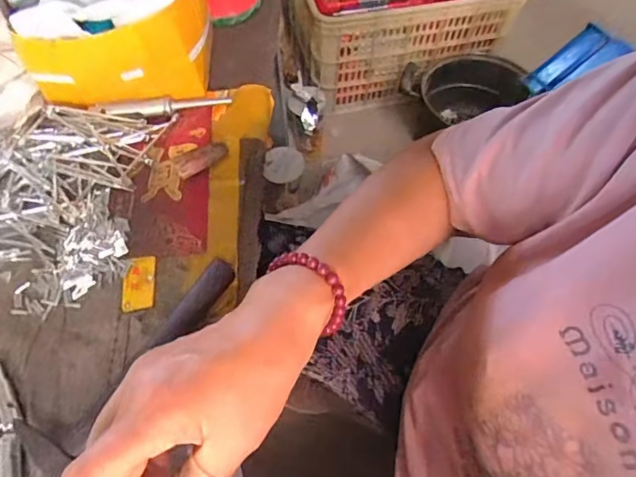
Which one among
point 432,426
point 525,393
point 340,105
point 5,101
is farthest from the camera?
point 340,105

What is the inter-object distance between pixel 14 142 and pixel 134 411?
0.32m

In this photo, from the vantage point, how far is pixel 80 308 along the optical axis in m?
0.37

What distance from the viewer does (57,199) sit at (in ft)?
1.34

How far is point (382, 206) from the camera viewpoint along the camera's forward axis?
0.36m

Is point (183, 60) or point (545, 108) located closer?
point (545, 108)

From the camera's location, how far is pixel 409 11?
3.516 ft

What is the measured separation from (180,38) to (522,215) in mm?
317

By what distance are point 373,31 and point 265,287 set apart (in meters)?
0.96

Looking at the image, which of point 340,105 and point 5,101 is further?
point 340,105

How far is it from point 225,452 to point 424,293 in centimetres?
33.5

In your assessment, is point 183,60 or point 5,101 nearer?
point 183,60

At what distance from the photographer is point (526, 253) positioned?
338 millimetres

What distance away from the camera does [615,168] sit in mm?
259

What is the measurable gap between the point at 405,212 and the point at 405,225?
10mm

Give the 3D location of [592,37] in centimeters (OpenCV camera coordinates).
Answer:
(47.4, -34.8, 81.7)

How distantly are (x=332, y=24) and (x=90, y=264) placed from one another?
83.0cm

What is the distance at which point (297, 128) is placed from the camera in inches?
42.55

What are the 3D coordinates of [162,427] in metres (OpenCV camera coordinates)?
(-0.073, 0.089, 0.222)

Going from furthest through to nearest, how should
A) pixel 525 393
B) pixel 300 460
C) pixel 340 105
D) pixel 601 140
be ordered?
pixel 340 105 → pixel 300 460 → pixel 525 393 → pixel 601 140

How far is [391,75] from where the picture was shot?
1202 millimetres

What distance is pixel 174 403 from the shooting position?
226 millimetres

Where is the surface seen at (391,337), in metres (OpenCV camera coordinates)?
(0.079, 0.107, 0.512)
